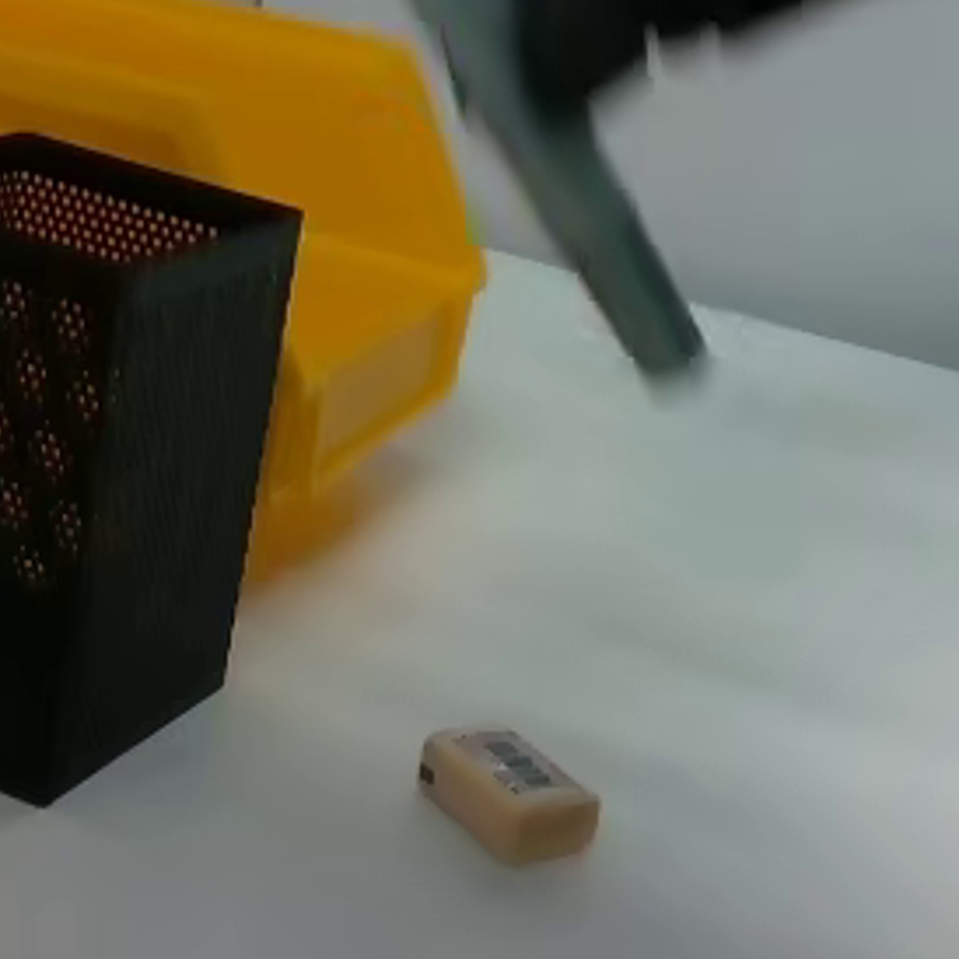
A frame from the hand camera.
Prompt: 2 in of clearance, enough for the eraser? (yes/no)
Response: yes

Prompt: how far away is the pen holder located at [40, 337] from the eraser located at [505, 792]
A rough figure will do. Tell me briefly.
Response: Roughly 5 in.

